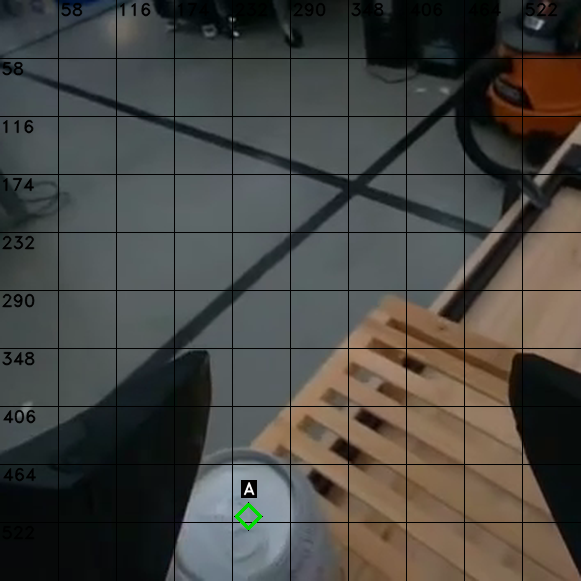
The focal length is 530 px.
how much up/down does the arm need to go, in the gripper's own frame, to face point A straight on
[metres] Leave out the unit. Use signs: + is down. 0.094
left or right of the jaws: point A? left
